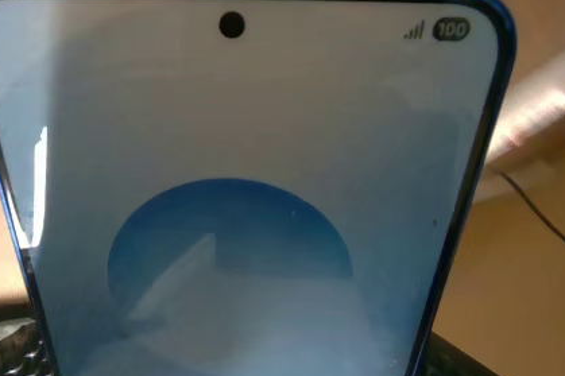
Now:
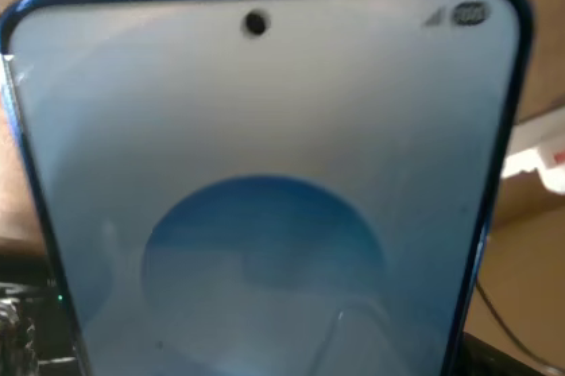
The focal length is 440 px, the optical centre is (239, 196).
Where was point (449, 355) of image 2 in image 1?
on the gripper
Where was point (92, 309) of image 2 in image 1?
moved
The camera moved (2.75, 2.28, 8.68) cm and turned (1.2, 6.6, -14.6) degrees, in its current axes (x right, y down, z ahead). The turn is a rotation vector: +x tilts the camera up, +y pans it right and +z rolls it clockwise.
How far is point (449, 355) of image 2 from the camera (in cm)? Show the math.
Same point in image 1: it moves with the camera, so can't triangulate
Depth by eye ≈ 8.2 cm
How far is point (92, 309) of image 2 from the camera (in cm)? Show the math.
Same point in image 1: it moved, so can't triangulate
Depth by eye ≈ 8.1 cm
